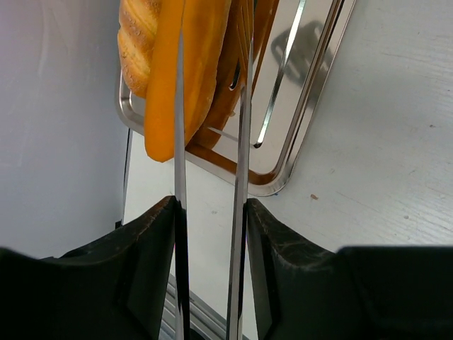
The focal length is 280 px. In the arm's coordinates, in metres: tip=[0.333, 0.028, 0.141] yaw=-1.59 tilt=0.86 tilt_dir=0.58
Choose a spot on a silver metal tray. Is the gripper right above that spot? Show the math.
Silver metal tray: at (308, 27)
Spot straight below the gripper: (292, 166)
Error right in the picture ≈ 0.009 m
Error up in the picture ≈ 0.115 m
Picture right, in the arm's axes = (cos(yaw), sin(yaw)) = (cos(-1.59), sin(-1.59)) = (-0.019, -1.000)
Picture up, in the arm's axes = (-sin(yaw), cos(yaw)) = (1.000, -0.019)
Move = error right * picture right + error up * picture up = 0.009 * (-0.019, -1.000) + 0.115 * (1.000, -0.019) = (0.115, -0.011) m
Target = tip + move = (0.333, 0.028) + (0.115, -0.011) = (0.448, 0.017) m
Length of the move = sqrt(0.115^2 + (-0.011)^2) = 0.116 m
Lined up (within 0.02 m)? 0.116 >= 0.02, so no
